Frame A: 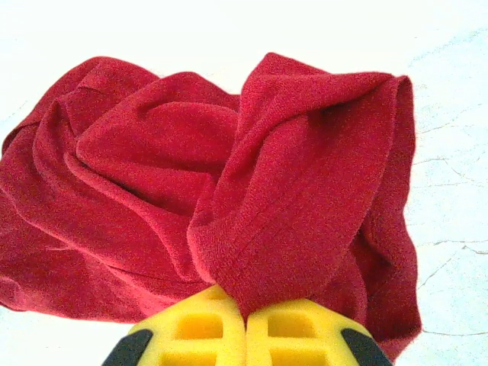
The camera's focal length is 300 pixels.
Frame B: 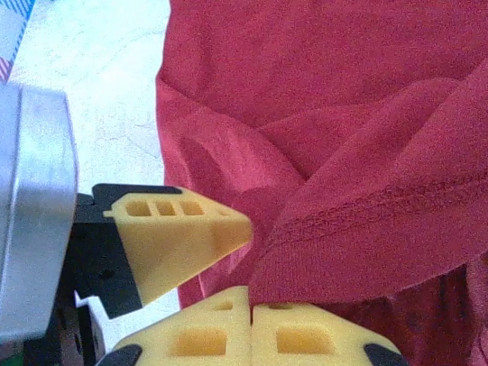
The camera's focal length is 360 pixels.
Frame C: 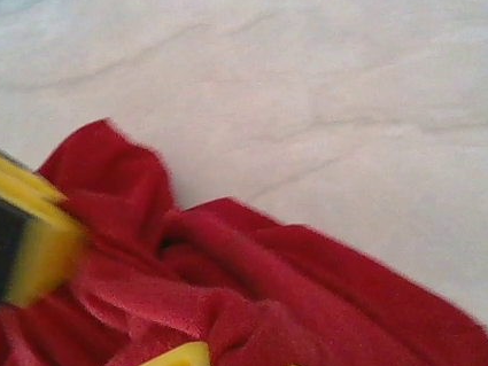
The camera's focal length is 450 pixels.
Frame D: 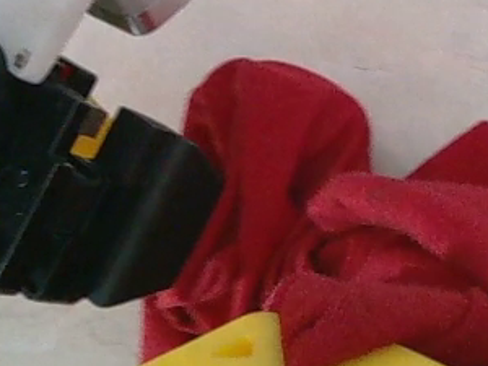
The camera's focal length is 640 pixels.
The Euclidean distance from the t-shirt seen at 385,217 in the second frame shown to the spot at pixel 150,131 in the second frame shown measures twenty-nine centimetres.
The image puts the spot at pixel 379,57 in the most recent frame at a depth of thirty-one centimetres.
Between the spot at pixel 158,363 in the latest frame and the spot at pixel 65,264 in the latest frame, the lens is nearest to the spot at pixel 158,363 in the latest frame.
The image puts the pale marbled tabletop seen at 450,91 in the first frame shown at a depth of twenty-five centimetres.
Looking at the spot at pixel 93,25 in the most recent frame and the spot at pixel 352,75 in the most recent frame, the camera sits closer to the spot at pixel 352,75 in the most recent frame.
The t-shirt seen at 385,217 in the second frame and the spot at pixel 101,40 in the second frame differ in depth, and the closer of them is the t-shirt seen at 385,217 in the second frame.
